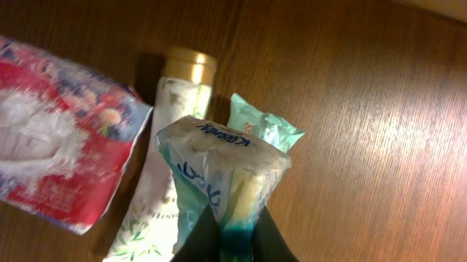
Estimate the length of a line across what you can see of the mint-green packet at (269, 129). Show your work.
Physical span: about 7.5 cm
Edge pixels: (230, 109), (294, 142)
Apparent span = sqrt((294 - 230)^2 + (142 - 109)^2) = 72 px
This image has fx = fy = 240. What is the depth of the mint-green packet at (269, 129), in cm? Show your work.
Depth = focal length * physical span / apparent span = 240 * 7.5 / 72 = 25.0 cm
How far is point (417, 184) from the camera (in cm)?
27.0
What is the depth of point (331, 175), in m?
0.261
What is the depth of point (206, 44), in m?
0.244
